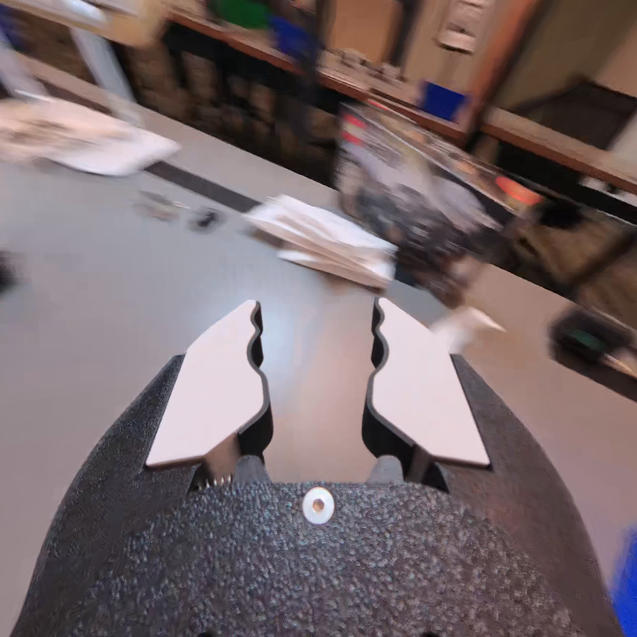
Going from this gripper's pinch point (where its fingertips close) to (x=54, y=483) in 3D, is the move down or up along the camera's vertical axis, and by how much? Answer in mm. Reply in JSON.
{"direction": "down", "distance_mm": 112}

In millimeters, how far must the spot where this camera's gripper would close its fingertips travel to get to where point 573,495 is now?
316

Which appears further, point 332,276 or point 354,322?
point 332,276

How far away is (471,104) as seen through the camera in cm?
154.0

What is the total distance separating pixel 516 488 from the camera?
56 mm

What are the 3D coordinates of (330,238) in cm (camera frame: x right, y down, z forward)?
(1.4, -9.5, 31.6)

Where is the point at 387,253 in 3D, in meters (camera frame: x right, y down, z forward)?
(0.097, -0.091, 0.378)

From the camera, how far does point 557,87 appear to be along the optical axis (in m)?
3.667

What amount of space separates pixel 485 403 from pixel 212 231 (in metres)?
0.363

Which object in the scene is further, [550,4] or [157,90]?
[157,90]

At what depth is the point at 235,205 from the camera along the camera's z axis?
40.2 centimetres

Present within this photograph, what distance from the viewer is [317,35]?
0.396 meters

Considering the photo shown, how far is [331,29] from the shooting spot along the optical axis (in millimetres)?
1264

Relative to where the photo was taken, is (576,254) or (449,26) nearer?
(449,26)

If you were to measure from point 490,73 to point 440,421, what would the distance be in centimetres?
258.7

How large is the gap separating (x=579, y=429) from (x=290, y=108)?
7.757 feet

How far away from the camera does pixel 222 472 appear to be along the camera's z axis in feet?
0.215

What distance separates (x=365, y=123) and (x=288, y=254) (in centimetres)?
20.0

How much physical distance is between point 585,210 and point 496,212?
2.031 m

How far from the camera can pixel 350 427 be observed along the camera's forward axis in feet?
0.772

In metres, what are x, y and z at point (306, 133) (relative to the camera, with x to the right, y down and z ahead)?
(-0.022, -0.343, 0.495)

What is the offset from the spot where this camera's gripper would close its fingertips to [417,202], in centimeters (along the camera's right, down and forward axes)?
(12.5, -13.8, 19.2)

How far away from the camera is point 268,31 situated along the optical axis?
5.504ft

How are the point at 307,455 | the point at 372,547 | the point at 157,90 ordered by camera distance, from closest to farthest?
the point at 372,547 → the point at 307,455 → the point at 157,90

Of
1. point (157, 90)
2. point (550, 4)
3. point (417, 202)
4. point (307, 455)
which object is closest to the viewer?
point (307, 455)

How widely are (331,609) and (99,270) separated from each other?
33.6 cm

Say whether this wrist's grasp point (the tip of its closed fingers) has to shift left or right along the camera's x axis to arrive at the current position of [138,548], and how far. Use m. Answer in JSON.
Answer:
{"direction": "left", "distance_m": 0.030}
